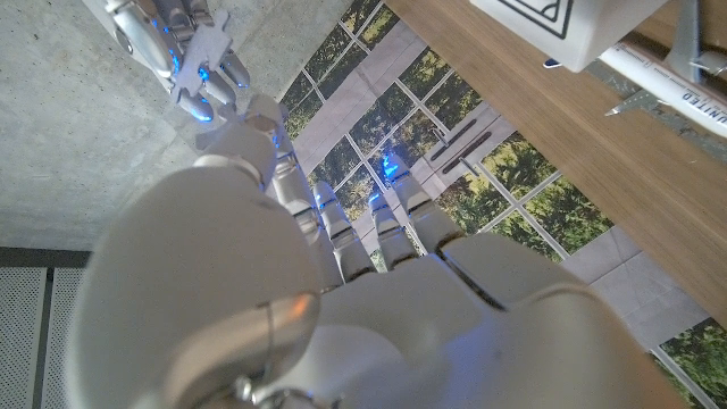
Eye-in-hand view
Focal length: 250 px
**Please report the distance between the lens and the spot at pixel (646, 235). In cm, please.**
36.4

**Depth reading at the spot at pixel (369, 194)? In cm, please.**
68.1

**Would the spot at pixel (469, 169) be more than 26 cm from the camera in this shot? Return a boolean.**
True

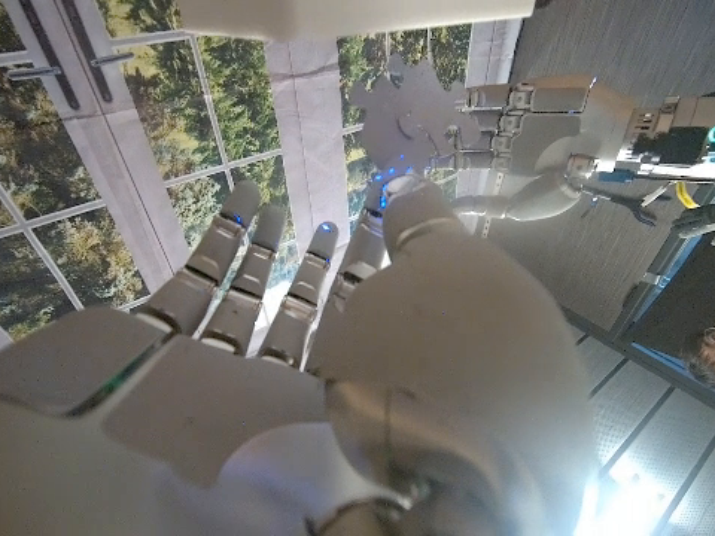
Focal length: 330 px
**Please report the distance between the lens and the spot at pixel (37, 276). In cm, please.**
50.8

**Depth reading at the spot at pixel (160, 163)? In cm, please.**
54.8

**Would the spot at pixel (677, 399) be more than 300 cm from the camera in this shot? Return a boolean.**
False

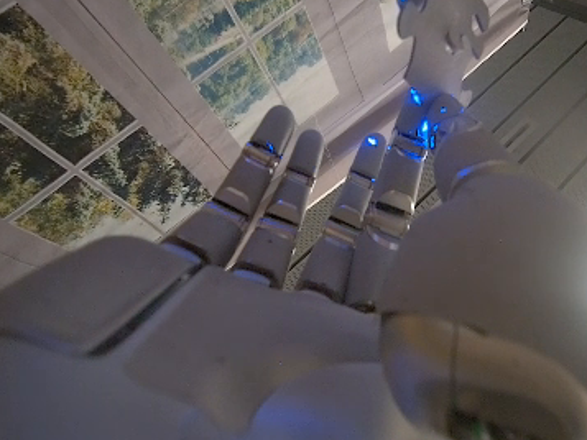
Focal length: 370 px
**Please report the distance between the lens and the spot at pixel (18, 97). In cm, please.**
56.1

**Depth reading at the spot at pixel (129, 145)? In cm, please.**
66.1

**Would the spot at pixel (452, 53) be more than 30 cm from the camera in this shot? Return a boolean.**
False

